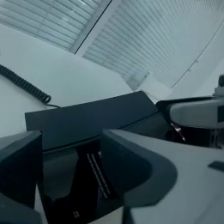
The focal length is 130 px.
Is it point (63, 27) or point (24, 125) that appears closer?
point (24, 125)

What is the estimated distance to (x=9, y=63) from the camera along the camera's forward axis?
180 millimetres

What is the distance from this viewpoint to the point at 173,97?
1300mm

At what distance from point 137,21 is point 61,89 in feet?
1.528

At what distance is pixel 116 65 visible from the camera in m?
0.643

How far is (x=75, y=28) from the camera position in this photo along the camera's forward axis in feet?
1.260

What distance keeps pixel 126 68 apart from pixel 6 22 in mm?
612

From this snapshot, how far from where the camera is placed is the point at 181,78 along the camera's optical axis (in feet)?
4.091

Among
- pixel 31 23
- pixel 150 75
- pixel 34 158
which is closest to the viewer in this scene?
pixel 34 158

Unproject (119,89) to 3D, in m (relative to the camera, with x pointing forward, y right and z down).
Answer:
(0.533, 0.029, -0.088)

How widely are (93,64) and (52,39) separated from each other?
0.202 metres

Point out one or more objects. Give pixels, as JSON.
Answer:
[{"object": "phone", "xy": [95, 117]}]

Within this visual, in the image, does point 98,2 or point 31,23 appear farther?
point 98,2

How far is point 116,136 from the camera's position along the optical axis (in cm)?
9.1

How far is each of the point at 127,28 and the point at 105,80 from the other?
0.819 feet

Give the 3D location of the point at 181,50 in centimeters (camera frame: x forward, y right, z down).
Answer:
(86.0, 52.2, -39.8)

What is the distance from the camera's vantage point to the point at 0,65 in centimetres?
14.7

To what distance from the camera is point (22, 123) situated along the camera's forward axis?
0.153m
